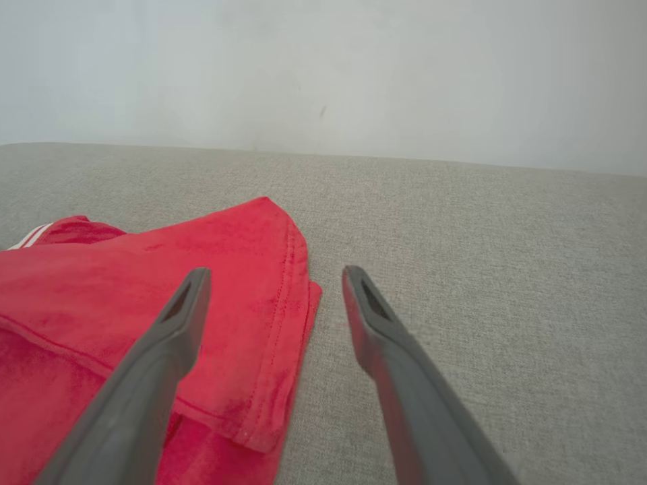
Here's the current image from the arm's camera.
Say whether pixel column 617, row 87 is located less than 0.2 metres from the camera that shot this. no
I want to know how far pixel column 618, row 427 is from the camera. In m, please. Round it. Approximately 0.15 metres.
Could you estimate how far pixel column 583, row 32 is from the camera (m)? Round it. It's 0.39 metres away.
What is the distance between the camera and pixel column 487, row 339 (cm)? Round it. Around 18 centimetres.
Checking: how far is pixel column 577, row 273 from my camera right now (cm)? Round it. Approximately 22 centimetres.
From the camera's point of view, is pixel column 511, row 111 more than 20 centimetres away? yes
